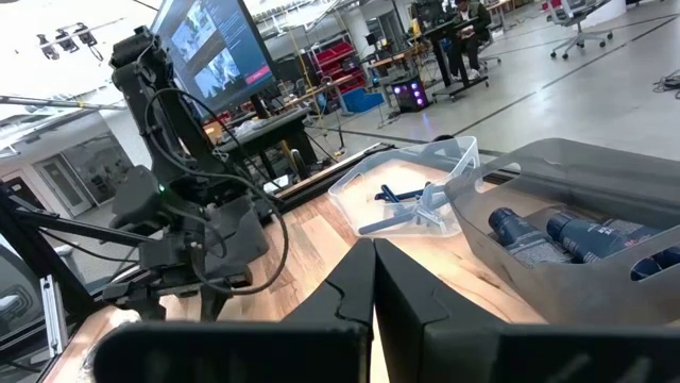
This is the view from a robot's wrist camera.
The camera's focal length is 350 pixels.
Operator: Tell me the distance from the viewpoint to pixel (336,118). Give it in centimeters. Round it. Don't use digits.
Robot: Four hundred eighteen centimetres.
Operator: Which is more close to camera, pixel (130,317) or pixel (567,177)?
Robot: Pixel (567,177).
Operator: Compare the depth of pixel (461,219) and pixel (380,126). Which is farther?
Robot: Pixel (380,126).
